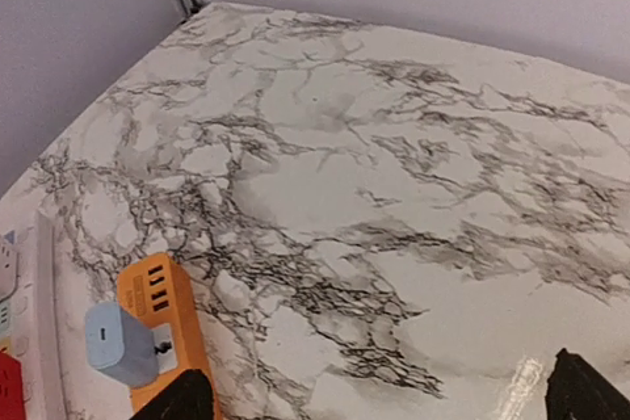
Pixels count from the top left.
If the light blue plug and the white power strip located at (19, 326) swapped places, on which side of the white power strip located at (19, 326) would the light blue plug then be in the image, right or left?
Answer: left
Told to pick the object farther left in the photo, which should the robot choose: the light blue plug or the white power strip located at (19, 326)?
Answer: the white power strip
